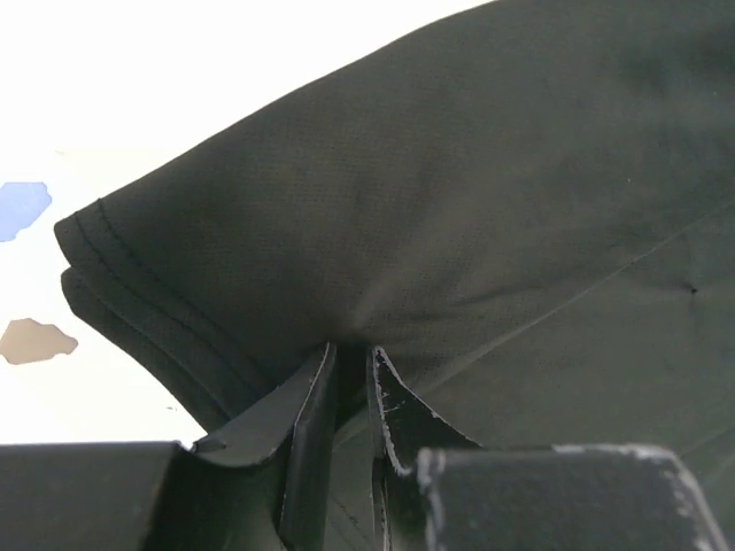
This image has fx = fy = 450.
How far from the camera would you say the spot at pixel 332,340 is?
1: 152 mm
2: 107 mm
3: 75 mm
4: 217 mm

1

What distance separates the spot at pixel 216,304 from the camera?
1: 133 mm
2: 221 mm

1

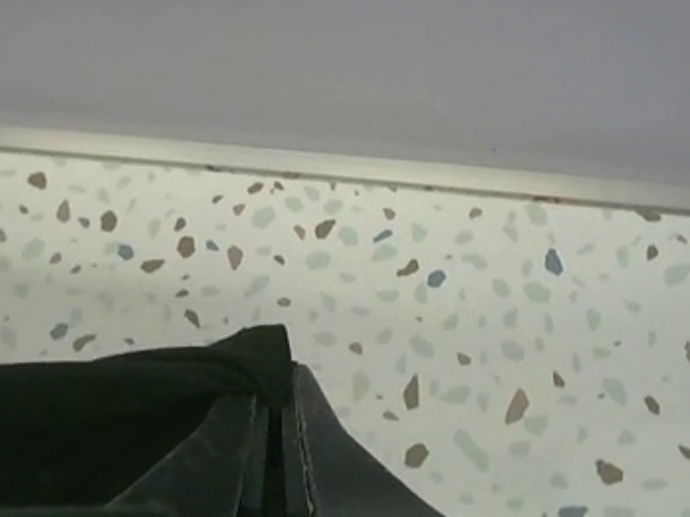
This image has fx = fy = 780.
How far from the camera would you say the spot at pixel 123,64 is?
1: 227 mm
2: 577 mm
3: 362 mm

2

What distance separates the spot at pixel 538,82 from the camera?
1: 545 mm
2: 151 mm
3: 80 mm
4: 287 mm

1

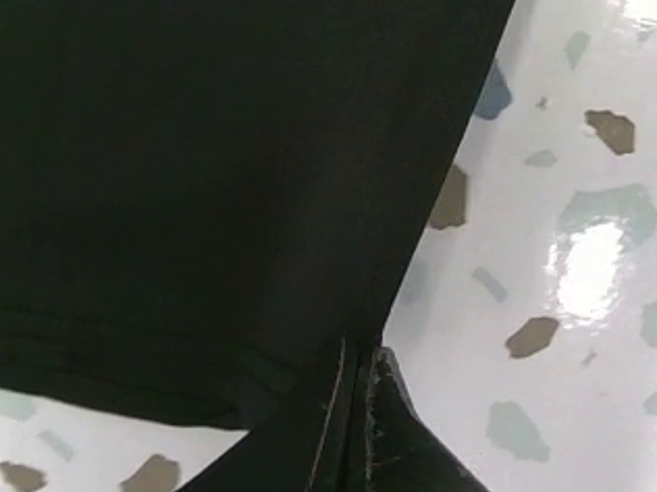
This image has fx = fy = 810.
How far from the camera would you say the spot at pixel 319,318 is?
1: 198 mm
2: 408 mm

1

What distance separates the spot at pixel 86,480 from the camera?
1: 136 mm
2: 218 mm

2

